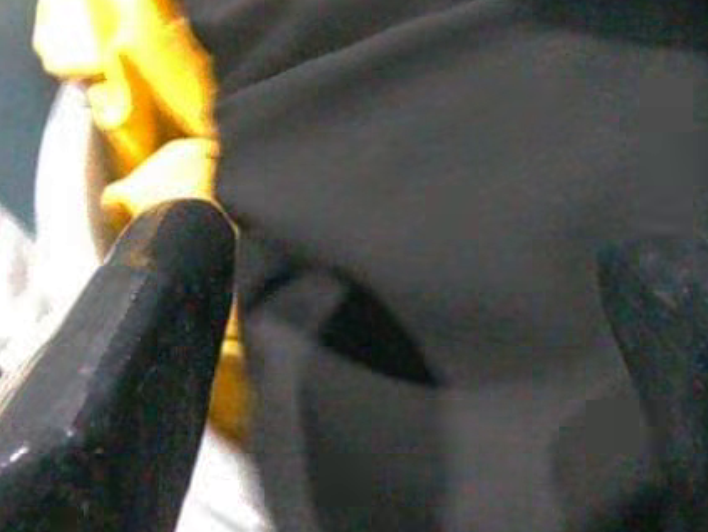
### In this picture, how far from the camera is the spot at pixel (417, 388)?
It's about 13.0 centimeters away.

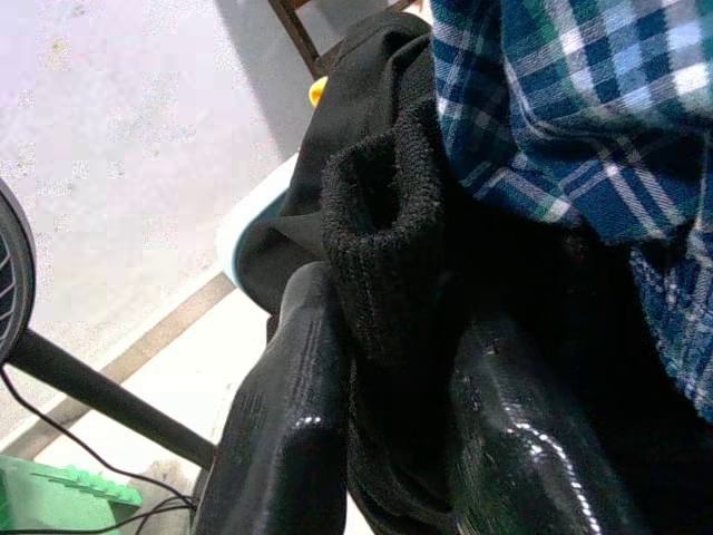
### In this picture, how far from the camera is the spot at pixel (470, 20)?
It's about 6.6 centimeters away.

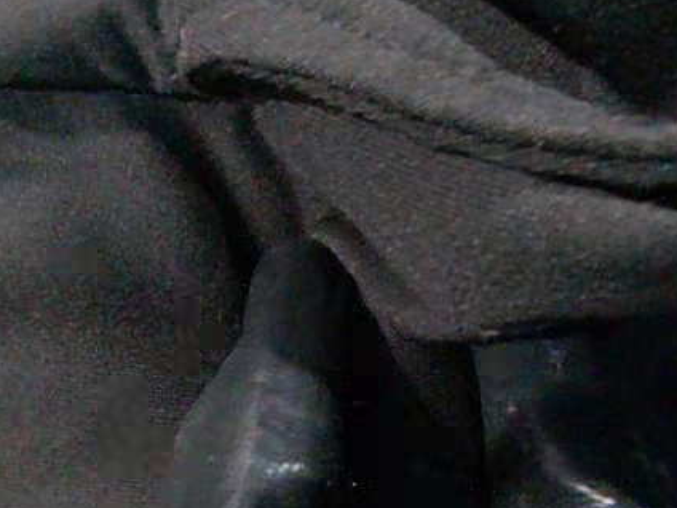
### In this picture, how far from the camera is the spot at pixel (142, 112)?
It's about 9.7 centimeters away.

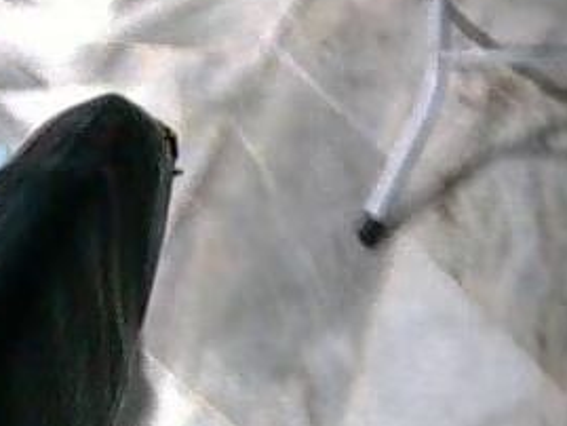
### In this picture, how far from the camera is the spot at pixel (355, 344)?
It's about 96.3 centimeters away.

